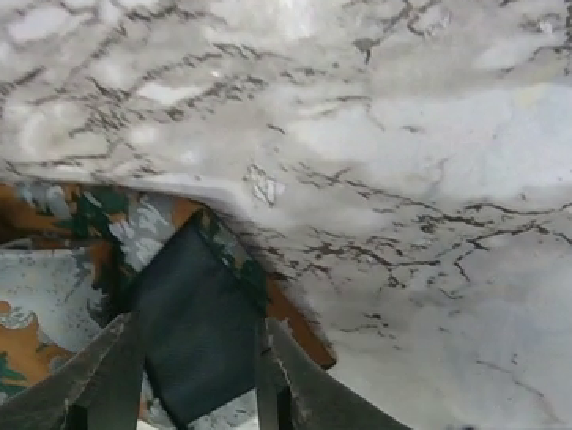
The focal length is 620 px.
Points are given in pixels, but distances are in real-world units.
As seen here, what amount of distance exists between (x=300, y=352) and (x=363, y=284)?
4.6 centimetres

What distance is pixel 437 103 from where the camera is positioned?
143 mm

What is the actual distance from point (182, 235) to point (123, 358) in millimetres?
56

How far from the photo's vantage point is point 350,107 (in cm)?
15.0

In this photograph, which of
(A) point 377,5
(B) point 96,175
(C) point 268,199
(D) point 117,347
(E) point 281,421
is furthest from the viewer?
(B) point 96,175

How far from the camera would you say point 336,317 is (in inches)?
6.49

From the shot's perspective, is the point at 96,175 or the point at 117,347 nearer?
the point at 117,347

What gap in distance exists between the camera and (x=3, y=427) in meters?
0.078

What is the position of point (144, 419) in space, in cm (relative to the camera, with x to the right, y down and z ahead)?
(-4.6, 6.6, 19.2)

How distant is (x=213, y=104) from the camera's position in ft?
0.539

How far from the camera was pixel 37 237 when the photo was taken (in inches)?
7.07

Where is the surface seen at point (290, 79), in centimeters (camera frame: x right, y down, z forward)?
(0.1, -3.3, 15.4)

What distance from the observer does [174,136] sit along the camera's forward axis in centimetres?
17.1

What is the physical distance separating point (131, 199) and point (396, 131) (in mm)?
77

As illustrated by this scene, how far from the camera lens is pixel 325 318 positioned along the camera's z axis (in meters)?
0.166

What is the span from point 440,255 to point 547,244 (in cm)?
2.3

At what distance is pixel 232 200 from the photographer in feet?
0.553

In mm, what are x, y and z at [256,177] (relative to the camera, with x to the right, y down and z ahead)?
(-8, -10, 164)

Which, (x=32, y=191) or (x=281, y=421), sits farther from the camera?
(x=32, y=191)

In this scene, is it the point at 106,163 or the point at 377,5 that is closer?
the point at 377,5

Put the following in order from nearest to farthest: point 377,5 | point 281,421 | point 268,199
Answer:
point 281,421
point 377,5
point 268,199

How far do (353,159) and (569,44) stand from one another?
0.050 meters

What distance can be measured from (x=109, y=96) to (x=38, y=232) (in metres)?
0.047
